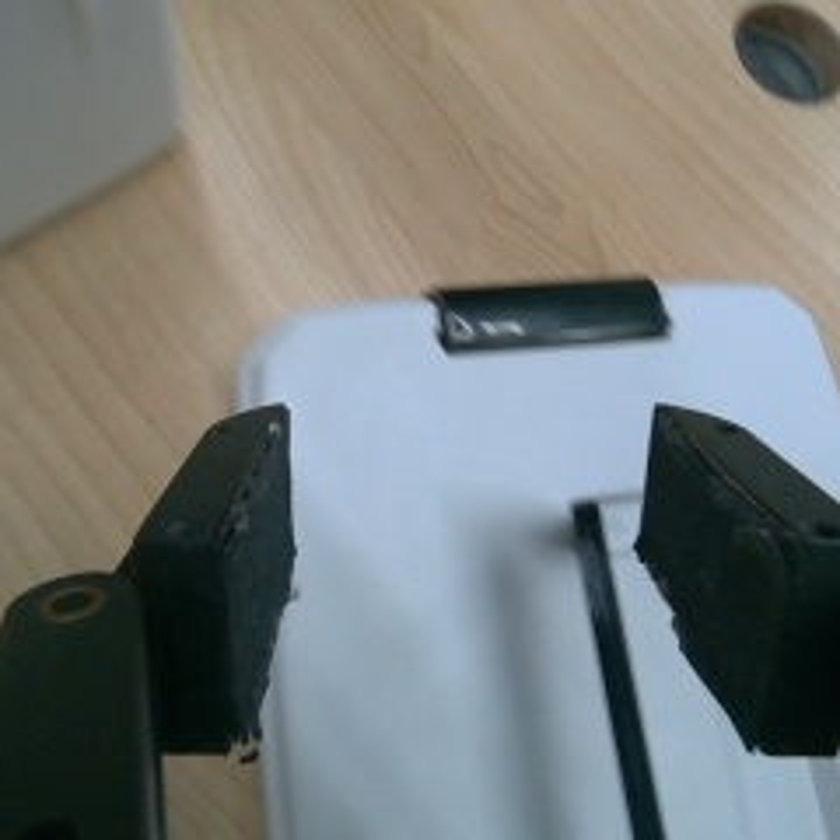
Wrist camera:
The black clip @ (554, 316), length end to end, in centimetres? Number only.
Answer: 6.8
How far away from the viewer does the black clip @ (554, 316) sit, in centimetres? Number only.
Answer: 21.9
